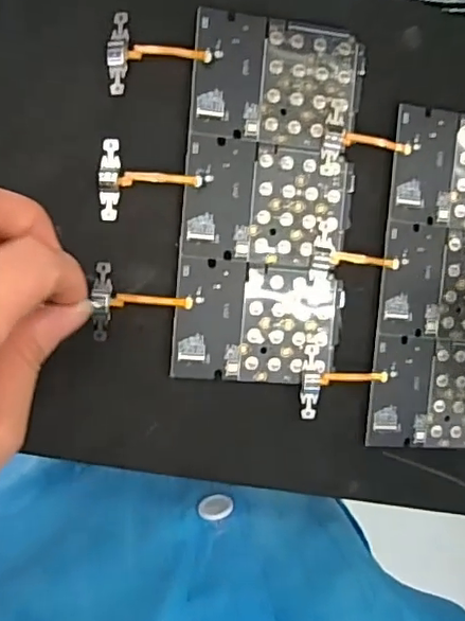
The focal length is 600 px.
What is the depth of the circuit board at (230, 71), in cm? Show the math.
Opposite edges: (105, 54), (359, 97)
True size ≈ 11.8 cm
Size in pixels = √((359 - 105)² + (97 - 54)²) = 258 px
Depth = focal length × true size / size in pixels = 600 × 11.8 / 258 = 27.4 cm
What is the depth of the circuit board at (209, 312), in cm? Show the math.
Opposite edges: (93, 311), (338, 325)
True size ≈ 11.5 cm
Size in pixels = √((338 - 93)² + (325 - 311)²) = 245 px
Depth = focal length × true size / size in pixels = 600 × 11.5 / 245 = 28.2 cm
